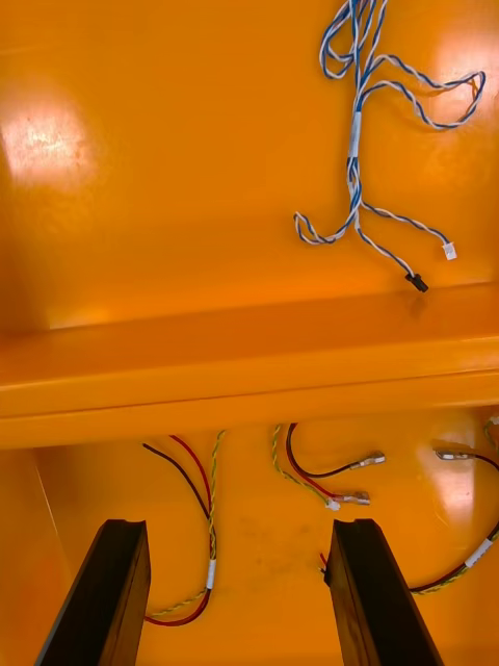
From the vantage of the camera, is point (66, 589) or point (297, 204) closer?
point (297, 204)

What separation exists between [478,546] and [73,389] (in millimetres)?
269

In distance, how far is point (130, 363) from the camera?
0.573 feet

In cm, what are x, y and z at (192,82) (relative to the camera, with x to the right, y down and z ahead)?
(-2.2, -11.7, 19.0)

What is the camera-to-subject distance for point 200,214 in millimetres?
208

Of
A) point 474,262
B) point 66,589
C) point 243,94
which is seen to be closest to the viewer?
point 243,94

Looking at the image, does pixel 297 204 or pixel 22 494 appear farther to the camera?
pixel 22 494

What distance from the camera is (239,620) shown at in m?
0.289

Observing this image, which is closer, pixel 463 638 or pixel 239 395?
pixel 239 395

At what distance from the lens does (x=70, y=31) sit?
18.5cm

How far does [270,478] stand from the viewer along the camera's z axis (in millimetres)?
253

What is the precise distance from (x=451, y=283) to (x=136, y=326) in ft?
0.553

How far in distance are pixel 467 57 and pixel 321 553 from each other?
0.942 ft

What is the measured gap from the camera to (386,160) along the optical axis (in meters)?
0.197

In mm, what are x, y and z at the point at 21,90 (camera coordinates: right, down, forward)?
(-104, -116, 193)

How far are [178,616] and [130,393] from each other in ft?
0.701

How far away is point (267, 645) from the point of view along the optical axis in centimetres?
29.6

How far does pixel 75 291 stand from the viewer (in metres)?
0.223

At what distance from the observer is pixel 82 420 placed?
0.173 m

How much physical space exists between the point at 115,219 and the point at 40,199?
1.58 inches

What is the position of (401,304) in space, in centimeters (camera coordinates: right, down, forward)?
(8.0, -1.4, 20.3)

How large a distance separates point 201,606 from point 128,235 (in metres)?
0.253

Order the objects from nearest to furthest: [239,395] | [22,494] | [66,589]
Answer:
[239,395], [22,494], [66,589]
